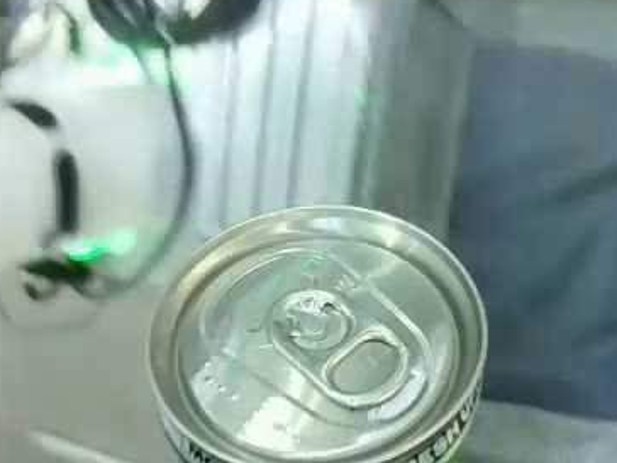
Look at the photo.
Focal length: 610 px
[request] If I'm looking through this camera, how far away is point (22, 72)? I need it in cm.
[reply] 53.1 cm
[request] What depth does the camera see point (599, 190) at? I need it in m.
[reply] 0.298 m
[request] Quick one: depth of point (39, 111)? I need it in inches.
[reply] 15.2 in
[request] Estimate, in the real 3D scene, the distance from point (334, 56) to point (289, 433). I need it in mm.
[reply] 412 mm
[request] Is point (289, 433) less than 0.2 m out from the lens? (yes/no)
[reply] Yes
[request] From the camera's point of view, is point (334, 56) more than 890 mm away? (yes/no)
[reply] No
